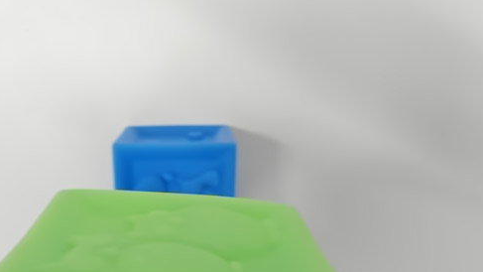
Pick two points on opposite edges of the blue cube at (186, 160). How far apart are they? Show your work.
Real size ~ 5.4 cm
Edges: (114, 160), (235, 160)
Size in pixels = 235 - 114 = 121 px
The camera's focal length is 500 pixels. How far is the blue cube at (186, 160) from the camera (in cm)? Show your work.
Depth = focal length * real size / size in pixels = 500 * 5.4 / 121 = 22.3 cm
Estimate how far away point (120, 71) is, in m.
0.260
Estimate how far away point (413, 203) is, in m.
0.275
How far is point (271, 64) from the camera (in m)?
0.257
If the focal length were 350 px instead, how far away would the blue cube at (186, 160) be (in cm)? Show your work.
Depth = focal length * real size / size in pixels = 350 * 5.4 / 121 = 15.6 cm
